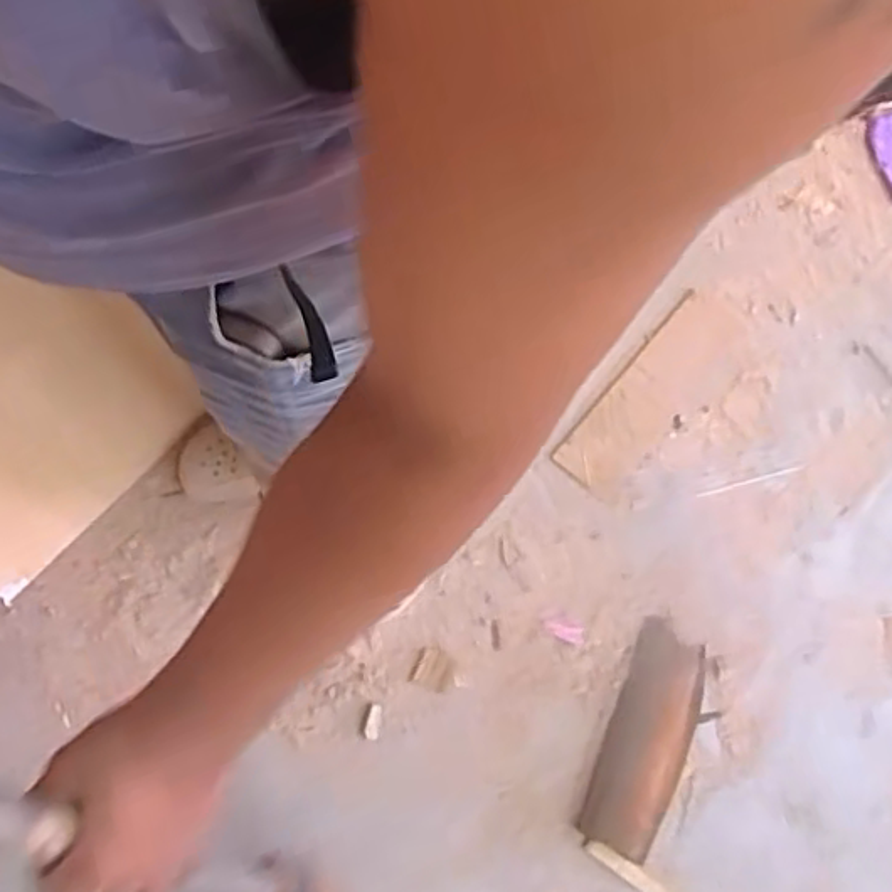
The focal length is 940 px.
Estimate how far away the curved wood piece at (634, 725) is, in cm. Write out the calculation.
Opposite edges: (665, 619), (591, 841)
Physical size ~ 31.5 cm
Apparent size = sqrt((665 - 591)**2 + (841 - 619)**2) = 234 px
Distance = focal length * physical size / apparent size = 940 * 31.5 / 234 = 126.5 cm
